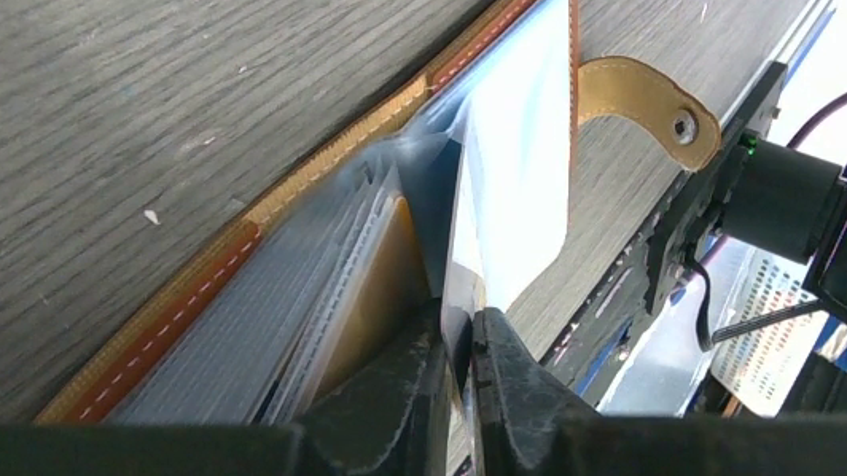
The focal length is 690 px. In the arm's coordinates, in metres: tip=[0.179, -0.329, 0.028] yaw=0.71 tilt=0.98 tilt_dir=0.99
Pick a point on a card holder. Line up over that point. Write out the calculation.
Card holder: pixel (239, 344)
Going straight down, the gripper lands at: (391, 280)
Gap right in the image ≈ -0.049 m
Gap up in the image ≈ 0.028 m (as if seen from straight overhead; perspective puts the point's pixel below the landing spot)
Image right, in the arm's axes = (cos(yaw), sin(yaw)) = (cos(0.71), sin(0.71)) = (0.758, 0.652)
Image up, in the arm's axes = (-sin(yaw), cos(yaw)) = (-0.652, 0.758)
Move = gap right × image right + gap up × image up = -0.049 × (0.758, 0.652) + 0.028 × (-0.652, 0.758) = (-0.055, -0.011) m
Goal = tip + move = (0.179, -0.329) + (-0.055, -0.011) = (0.124, -0.340) m
Distance to move = √((-0.055)² + (-0.011)²) = 0.056 m
Lined up before the move (within 0.02 m)? 0.056 ≥ 0.02, so no
